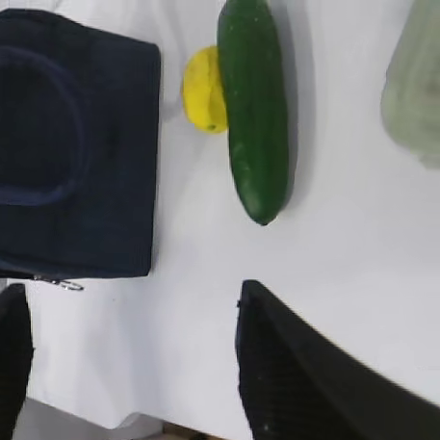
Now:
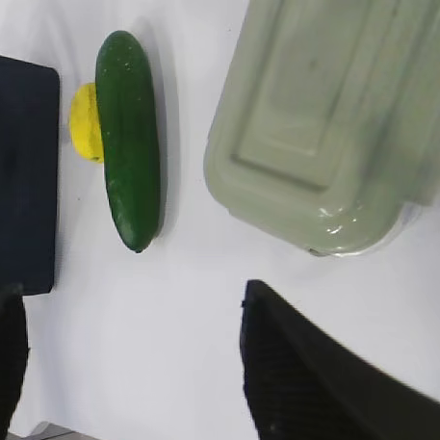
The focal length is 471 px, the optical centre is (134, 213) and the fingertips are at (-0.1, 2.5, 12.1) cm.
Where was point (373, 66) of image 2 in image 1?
out of view
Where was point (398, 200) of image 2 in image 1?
out of view
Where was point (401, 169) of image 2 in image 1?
out of view
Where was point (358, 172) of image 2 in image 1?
out of view
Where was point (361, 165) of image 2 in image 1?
out of view
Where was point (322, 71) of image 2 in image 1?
out of view
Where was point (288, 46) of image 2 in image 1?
out of view
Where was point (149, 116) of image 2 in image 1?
[279, 76]
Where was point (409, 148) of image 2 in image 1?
out of view
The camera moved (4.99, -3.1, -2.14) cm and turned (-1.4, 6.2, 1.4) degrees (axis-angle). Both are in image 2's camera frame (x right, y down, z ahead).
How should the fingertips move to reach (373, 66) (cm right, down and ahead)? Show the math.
Same point in image 1: out of view, so can't triangulate
Depth by eye ≈ 17.4 cm
Right of the camera = (x - centre x) · depth / focal length = (373 - 134) · 17.4 / 471 = 8.8 cm
Down from the camera = (y - centre y) · depth / focal length = (66 - 213) · 17.4 / 471 = -5.4 cm
From the fingertips = (right, down, depth) - fingertips = (8.8, -5.4, 17.4) - (-0.1, 2.5, 12.1) = (8.9, -7.9, 5.3) cm
Between the fingers? no
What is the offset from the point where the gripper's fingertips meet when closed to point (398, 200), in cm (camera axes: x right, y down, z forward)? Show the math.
Same point in image 1: out of view, so can't triangulate
Depth by eye ≈ 17.1 cm
Right of the camera ≈ 9.4 cm
Down from the camera ≈ -0.5 cm
From the fingertips = (right, down, depth) - fingertips = (9.4, -0.5, 17.1) - (-0.1, 2.5, 12.1) = (9.5, -3.0, 5.0) cm
Between the fingers? no
